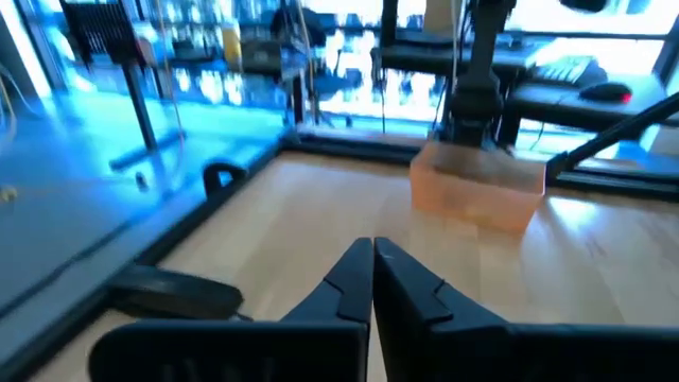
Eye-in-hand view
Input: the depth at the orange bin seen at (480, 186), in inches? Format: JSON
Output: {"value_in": 19.0}
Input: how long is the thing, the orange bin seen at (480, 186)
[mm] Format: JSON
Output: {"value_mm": 183}
